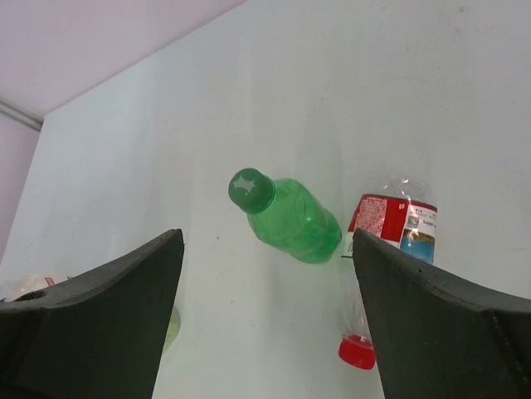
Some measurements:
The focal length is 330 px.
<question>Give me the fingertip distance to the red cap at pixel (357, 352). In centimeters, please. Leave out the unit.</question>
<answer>18.7</answer>
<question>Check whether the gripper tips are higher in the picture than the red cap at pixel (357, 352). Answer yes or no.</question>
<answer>yes</answer>
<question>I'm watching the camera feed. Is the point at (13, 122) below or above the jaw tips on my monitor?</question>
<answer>above</answer>
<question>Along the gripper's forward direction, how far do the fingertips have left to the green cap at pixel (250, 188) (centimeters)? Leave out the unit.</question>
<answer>7.2</answer>
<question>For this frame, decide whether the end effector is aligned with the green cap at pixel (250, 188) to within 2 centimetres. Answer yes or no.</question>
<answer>no</answer>
